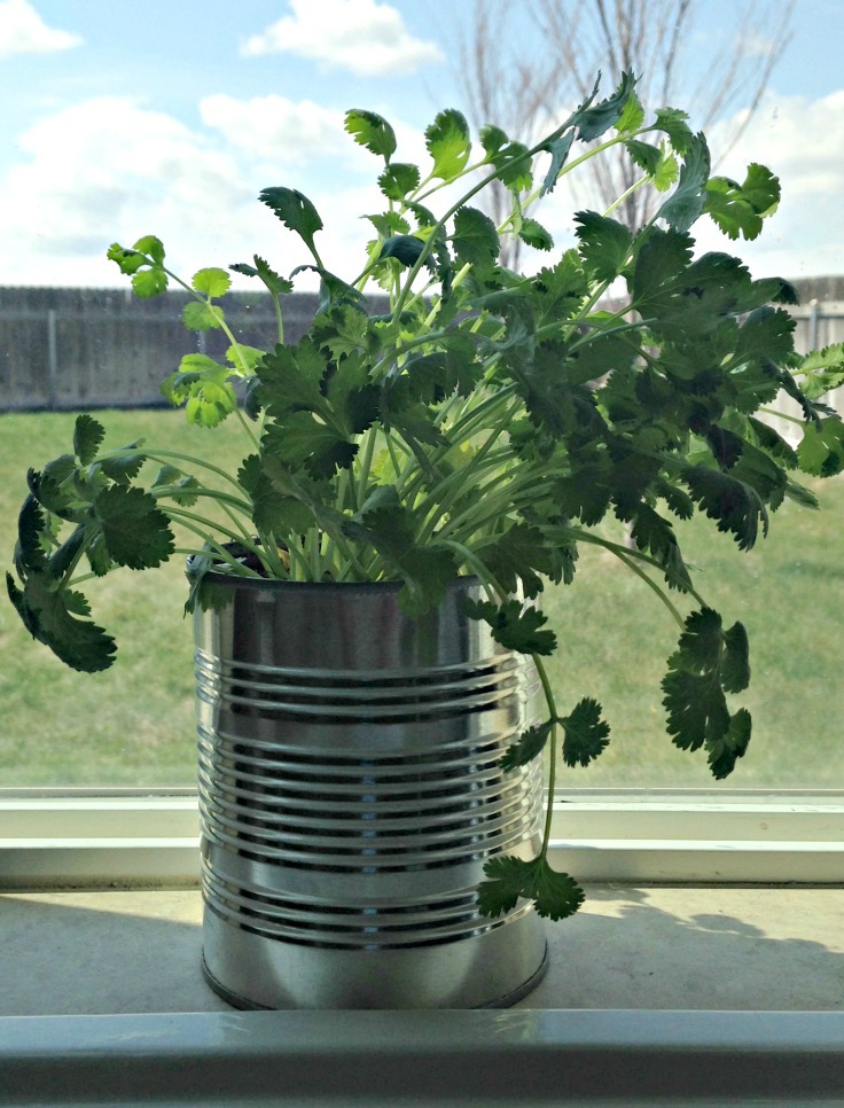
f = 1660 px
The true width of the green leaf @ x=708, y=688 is 2 centimeters.
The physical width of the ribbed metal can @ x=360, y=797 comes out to 10 centimeters.
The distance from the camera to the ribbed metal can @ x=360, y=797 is 46 centimeters.
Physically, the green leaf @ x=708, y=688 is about 4 centimeters in length.
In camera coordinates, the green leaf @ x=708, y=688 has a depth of 43 centimeters.
